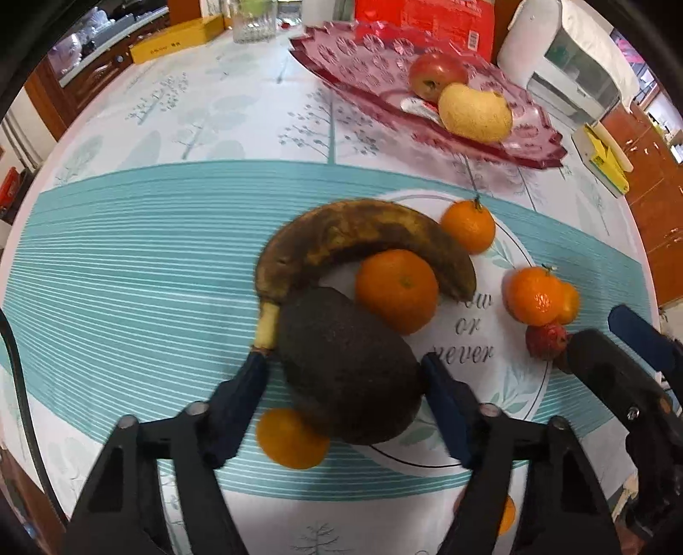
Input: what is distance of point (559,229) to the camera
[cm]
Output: 21 cm
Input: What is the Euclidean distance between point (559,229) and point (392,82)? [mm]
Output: 253 mm
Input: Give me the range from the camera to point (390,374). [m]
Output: 0.09 m
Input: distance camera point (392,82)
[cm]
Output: 23 cm
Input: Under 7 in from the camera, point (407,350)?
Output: Yep
